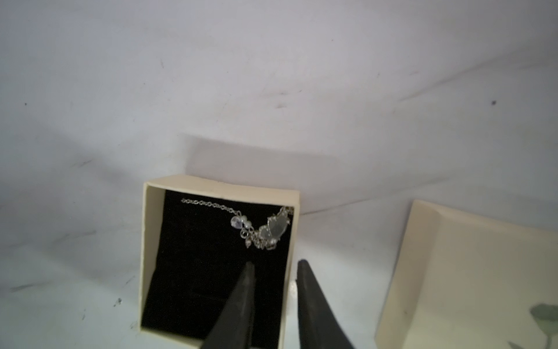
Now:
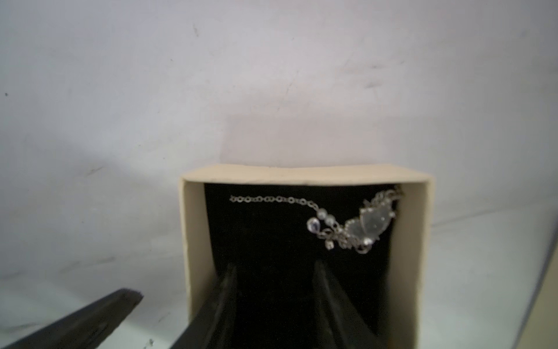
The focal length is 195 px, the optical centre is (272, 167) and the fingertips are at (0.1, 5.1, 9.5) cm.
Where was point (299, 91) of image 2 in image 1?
[231, 109]
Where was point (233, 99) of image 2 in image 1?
[186, 113]
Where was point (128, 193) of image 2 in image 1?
[108, 181]
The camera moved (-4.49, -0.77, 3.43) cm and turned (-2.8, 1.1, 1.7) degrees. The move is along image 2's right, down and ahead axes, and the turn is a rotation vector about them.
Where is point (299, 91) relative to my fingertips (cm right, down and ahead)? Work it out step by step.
Match in image 1: (231, 109)
Lens distortion: small
Corrected for the turn = (231, 109) rotated by (2.8, -1.1, -1.7) degrees = (225, 100)
Shift in x = 225 − 299 = -74 px
Pixels from centre = 225 − 272 = -47 px
Depth = (focal length × move right − pixels from centre × move ahead) ÷ shift = (195 × (-4.49) − (-47) × 3.43) ÷ (-74) = (-875.55 − (-161.21)) ÷ (-74) = -714.34 ÷ (-74) = 9.7 cm
Right of the camera ≈ 1.3 cm
Down from the camera ≈ -3.5 cm
Offset = (right, down, depth) − fingertips = (1.3, -3.5, 9.7) − (0.1, 5.1, 9.5) = (1.2, -8.6, 0.2) cm
Between the fingers? no
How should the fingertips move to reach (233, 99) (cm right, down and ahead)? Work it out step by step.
Match in image 1: (186, 113)
Lens distortion: small
Corrected for the turn = (186, 113) rotated by (2.8, -1.1, -1.7) degrees = (178, 105)
Shift in x = 178 − 233 = -55 px
Pixels from centre = 178 − 272 = -94 px
Depth = (focal length × move right − pixels from centre × move ahead) ÷ shift = (195 × (-4.49) − (-94) × 3.43) ÷ (-55) = (-875.55 − (-322.42)) ÷ (-55) = -553.13 ÷ (-55) = 10.1 cm
Right of the camera ≈ -2.0 cm
Down from the camera ≈ -3.3 cm
Offset = (right, down, depth) − fingertips = (-2.0, -3.3, 10.1) − (0.1, 5.1, 9.5) = (-2.1, -8.4, 0.6) cm
Between the fingers? no
